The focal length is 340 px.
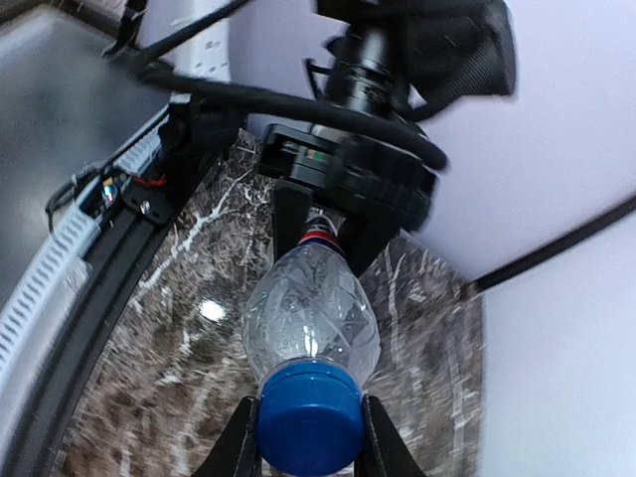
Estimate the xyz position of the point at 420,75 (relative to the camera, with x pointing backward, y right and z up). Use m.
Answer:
(-0.170, 0.063, 0.093)

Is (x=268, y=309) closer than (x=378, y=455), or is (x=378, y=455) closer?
(x=378, y=455)

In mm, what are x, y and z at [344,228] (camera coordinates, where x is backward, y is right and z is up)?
(-193, 20, 6)

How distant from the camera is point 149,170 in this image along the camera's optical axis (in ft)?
1.445

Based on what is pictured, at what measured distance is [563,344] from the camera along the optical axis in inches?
21.74

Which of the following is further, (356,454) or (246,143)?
(246,143)

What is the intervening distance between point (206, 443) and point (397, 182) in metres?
0.374

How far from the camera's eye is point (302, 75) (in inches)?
21.05

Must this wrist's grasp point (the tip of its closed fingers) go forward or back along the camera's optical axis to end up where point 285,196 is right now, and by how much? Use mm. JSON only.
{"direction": "forward", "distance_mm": 80}

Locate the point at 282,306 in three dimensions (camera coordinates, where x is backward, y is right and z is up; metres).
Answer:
(-0.125, -0.010, -0.025)

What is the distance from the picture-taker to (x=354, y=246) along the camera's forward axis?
0.187m

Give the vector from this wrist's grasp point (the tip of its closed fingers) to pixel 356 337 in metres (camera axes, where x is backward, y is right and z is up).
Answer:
(-0.025, 0.017, 0.017)

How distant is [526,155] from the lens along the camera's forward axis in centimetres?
53.9

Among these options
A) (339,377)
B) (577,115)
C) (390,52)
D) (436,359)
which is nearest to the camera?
(339,377)

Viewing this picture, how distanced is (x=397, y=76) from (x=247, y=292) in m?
0.347

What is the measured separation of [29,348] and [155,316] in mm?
159

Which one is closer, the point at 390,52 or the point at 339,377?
the point at 339,377

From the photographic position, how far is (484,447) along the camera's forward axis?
0.571 meters

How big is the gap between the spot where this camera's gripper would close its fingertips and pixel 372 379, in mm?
453

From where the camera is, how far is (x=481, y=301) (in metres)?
0.781

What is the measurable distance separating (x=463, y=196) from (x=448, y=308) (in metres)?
0.242

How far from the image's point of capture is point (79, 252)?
34.6cm

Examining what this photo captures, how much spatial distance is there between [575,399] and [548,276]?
0.307m

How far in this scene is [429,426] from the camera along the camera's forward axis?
517mm

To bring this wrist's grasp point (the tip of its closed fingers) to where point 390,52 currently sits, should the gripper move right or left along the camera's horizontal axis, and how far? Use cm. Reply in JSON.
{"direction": "right", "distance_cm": 5.0}

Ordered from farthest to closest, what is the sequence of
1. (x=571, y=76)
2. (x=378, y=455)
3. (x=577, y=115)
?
(x=577, y=115)
(x=571, y=76)
(x=378, y=455)

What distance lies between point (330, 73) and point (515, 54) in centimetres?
11.5
